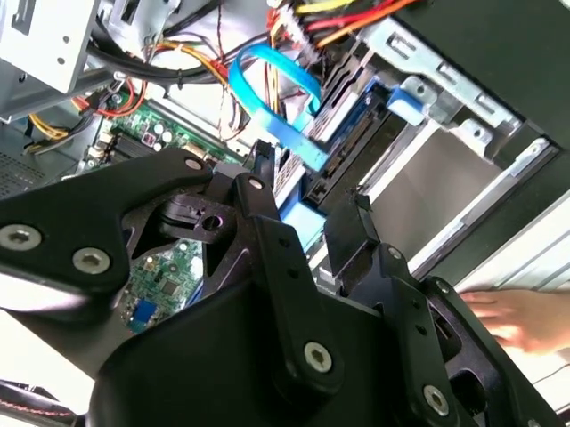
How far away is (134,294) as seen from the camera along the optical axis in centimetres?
43.0

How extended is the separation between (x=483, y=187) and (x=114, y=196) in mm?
178

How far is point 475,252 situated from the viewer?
18.3 centimetres

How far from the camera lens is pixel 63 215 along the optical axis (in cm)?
6.9

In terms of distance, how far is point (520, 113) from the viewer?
148 mm

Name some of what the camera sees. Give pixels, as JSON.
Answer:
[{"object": "blue SATA cable", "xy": [257, 108]}]

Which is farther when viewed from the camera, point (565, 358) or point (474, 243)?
point (565, 358)

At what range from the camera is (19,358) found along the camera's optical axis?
0.198 ft

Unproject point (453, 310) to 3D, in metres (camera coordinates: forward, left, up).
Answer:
(0.106, -0.052, -0.030)

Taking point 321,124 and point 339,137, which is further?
point 321,124

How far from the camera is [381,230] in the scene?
0.950 feet

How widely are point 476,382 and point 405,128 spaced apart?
12.1cm

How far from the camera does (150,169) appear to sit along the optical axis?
95 mm

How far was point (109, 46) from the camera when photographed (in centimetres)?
21.1

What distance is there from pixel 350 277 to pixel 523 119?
4.25 inches

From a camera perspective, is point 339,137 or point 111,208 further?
point 339,137

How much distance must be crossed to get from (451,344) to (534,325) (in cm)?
37.5

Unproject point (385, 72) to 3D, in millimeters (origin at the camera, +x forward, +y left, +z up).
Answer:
(169, -49, 67)
